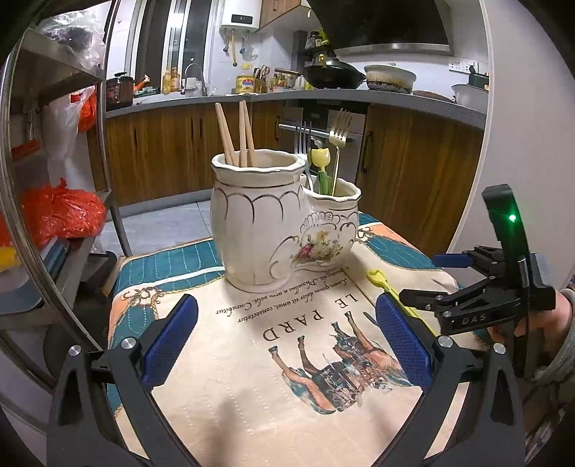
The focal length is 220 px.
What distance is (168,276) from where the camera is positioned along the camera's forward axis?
0.230 meters

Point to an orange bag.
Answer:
(61, 212)

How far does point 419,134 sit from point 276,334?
610 millimetres

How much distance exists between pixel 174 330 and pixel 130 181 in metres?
1.580

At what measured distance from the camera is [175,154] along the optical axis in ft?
4.291

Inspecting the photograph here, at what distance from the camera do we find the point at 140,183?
126.9cm

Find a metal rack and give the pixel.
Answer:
(16,207)

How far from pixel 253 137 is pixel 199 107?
0.453 m

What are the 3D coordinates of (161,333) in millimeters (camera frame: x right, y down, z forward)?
(-51, 40, 75)

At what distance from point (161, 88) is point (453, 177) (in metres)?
2.143

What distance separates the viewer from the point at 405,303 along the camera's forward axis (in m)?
0.188

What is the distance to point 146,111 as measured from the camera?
1.048 m

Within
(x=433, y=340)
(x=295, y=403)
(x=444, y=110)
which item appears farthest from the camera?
(x=444, y=110)

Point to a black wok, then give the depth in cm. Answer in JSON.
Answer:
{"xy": [332, 73], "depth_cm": 91.4}

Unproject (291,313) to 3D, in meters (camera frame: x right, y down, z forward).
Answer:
(0.007, 0.077, 0.210)

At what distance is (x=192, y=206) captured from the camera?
1.518 m

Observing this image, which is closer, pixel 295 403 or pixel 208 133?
pixel 295 403

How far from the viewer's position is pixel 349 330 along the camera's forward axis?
193 mm

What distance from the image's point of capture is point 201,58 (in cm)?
145.6

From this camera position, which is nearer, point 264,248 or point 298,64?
point 264,248
